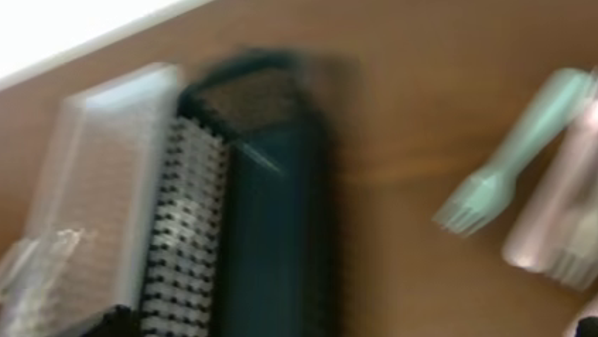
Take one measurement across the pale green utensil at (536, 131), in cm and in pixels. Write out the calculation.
Actual span ~ 15.9 cm
Edges: (453, 232), (586, 72)
Span in pixels = sqrt((586 - 453)**2 + (232 - 72)**2) = 208 px
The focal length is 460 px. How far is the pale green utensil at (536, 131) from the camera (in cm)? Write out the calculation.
Distance from the camera = focal length * actual span / span in pixels = 460 * 15.9 / 208 = 35.2 cm
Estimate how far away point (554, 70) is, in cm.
35.8
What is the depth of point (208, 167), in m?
0.41
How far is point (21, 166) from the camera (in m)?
0.60
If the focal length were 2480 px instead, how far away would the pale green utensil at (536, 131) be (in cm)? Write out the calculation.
Distance from the camera = focal length * actual span / span in pixels = 2480 * 15.9 / 208 = 189.6 cm
